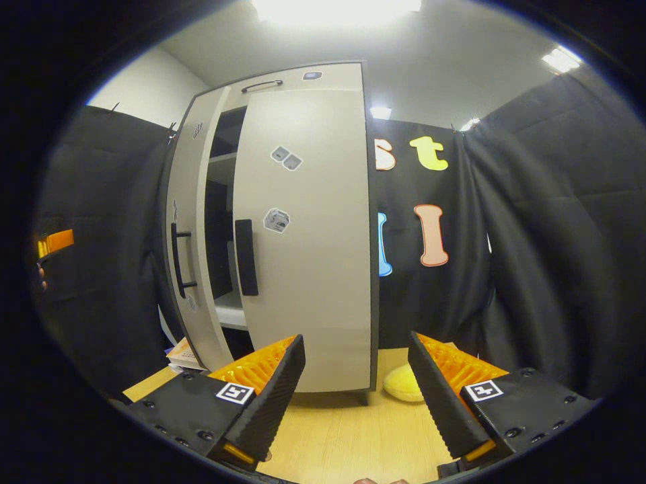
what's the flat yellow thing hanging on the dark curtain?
A letter t cutout
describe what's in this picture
A gripper with orange and black fingers faces a tall off-white cabinet with dark handles on a light wood surface, with dark curtains and colorful letter cutouts behind it.
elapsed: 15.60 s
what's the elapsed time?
The elapsed time is 15.60 s.
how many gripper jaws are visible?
There are two gripper jaws visible.
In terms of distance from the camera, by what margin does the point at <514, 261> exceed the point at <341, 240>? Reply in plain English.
The point at <514, 261> is 25.2 cm farther back.
